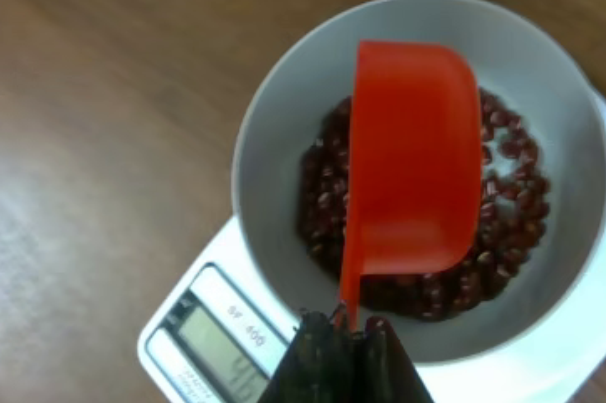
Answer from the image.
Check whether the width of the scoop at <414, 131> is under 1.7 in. yes
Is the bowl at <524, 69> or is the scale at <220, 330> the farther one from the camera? the scale
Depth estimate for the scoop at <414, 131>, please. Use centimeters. 12.6 cm
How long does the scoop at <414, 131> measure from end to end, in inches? 2.3 in
